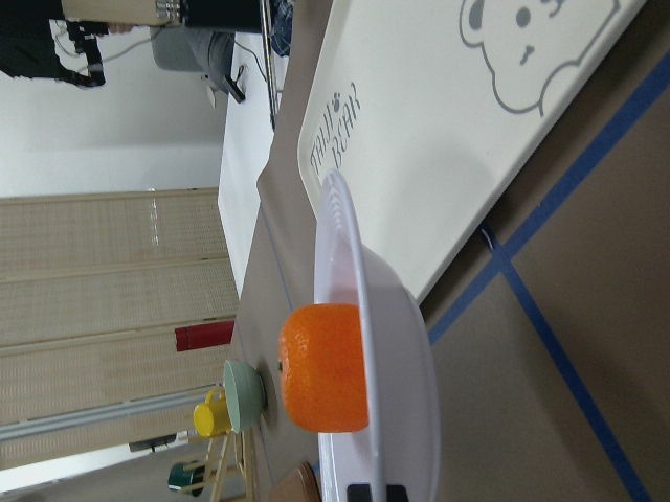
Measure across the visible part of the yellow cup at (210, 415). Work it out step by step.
Real span ≈ 8.2 cm
Opposite edges: (206, 396), (215, 435)
Span in the image = √((215 - 206)² + (435 - 396)²) = 40 px
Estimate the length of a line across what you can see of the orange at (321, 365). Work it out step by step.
Real span ≈ 4.9 cm
Opposite edges: (317, 304), (326, 431)
Span in the image = √((326 - 317)² + (431 - 304)²) = 127 px
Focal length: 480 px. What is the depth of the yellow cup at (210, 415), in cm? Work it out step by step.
Distance = focal length · real span / span in the image = 480 · 8.2 / 40 = 98.4 cm
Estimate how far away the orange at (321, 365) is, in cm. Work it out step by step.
Distance = focal length · real span / span in the image = 480 · 4.9 / 127 = 18.5 cm
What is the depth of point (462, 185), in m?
0.309
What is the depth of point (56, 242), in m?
2.128
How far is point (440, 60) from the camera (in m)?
0.317
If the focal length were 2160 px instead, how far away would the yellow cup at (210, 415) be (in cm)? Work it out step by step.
Distance = focal length · real span / span in the image = 2160 · 8.2 / 40 = 442.8 cm
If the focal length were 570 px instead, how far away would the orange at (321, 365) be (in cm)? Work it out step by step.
Distance = focal length · real span / span in the image = 570 · 4.9 / 127 = 22.0 cm
